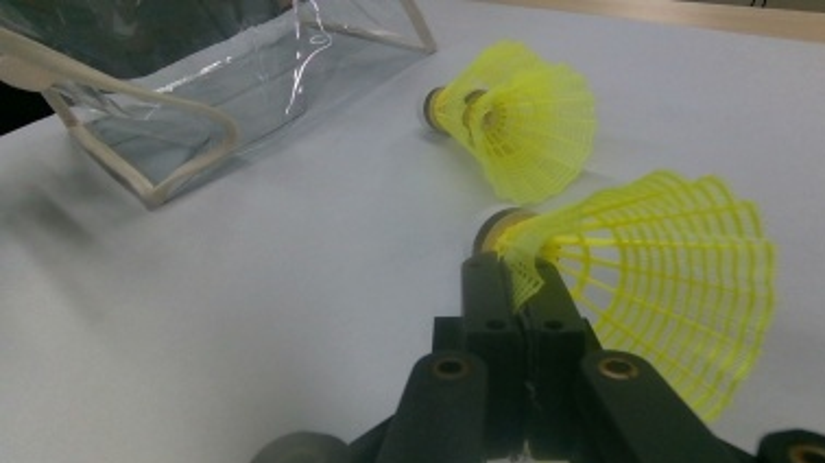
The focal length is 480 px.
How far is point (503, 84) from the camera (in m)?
0.236
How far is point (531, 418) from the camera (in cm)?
8.1
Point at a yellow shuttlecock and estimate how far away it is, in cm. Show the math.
Pixel: (511, 110)
Opposite edges: (471, 65), (577, 175)
Size in pixels = sqrt((577 - 471)^2 + (175 - 65)^2) = 153 px
True size ≈ 8.1 cm
Distance from the camera = focal length * true size / size in pixels = 480 * 8.1 / 153 = 25.4 cm
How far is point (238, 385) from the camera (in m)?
0.190
